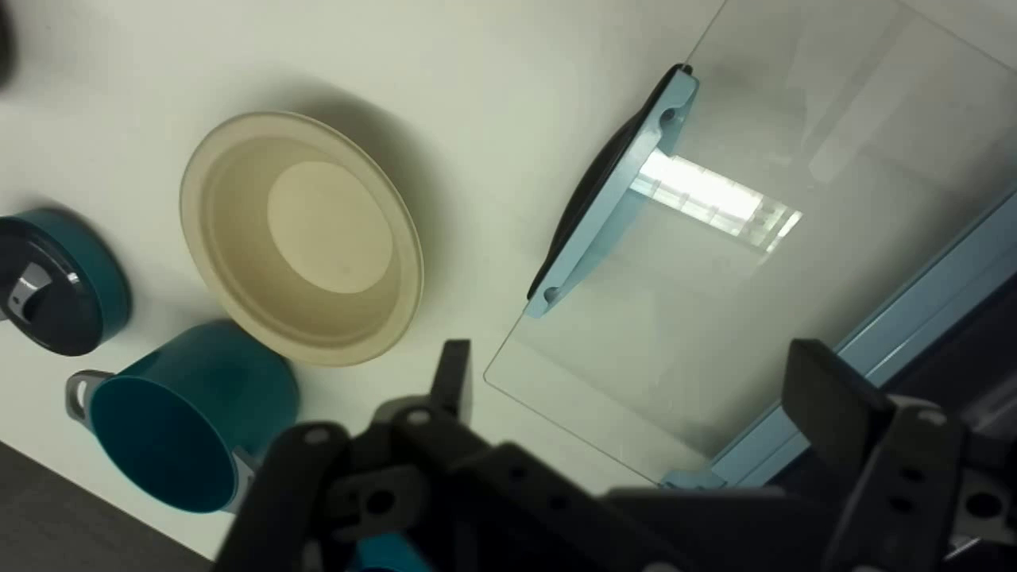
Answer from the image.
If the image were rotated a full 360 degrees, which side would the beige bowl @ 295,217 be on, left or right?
left
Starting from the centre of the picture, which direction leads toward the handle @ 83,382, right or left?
left
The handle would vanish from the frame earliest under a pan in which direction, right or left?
right
